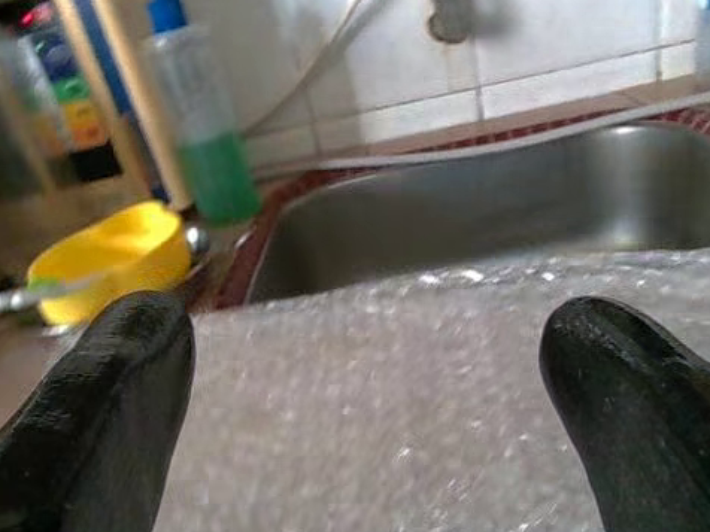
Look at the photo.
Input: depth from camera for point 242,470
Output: around 24.2cm
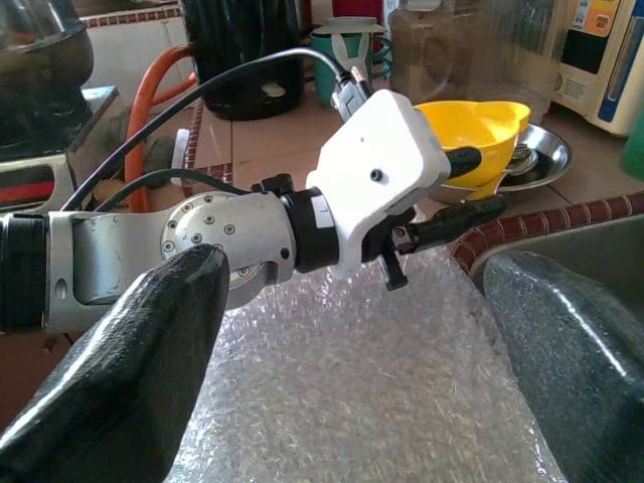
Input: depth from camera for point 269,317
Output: around 24.8cm
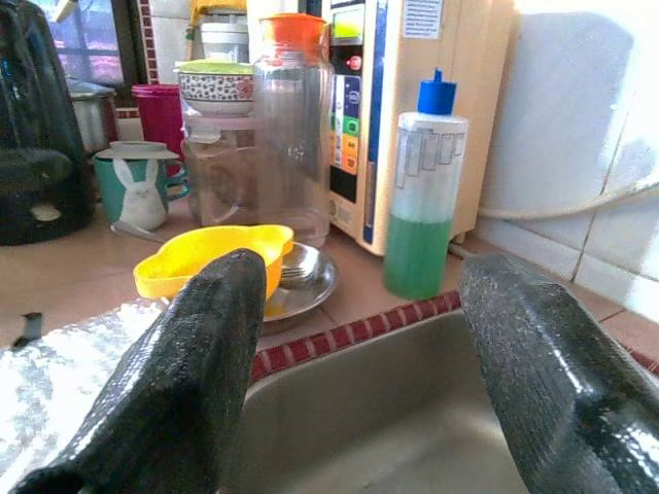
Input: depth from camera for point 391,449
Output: around 41.6cm
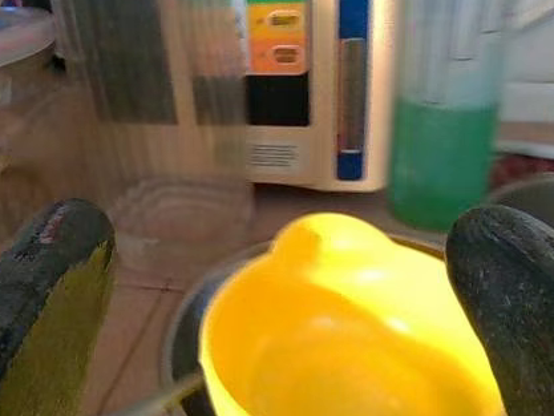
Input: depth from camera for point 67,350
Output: around 7.6cm
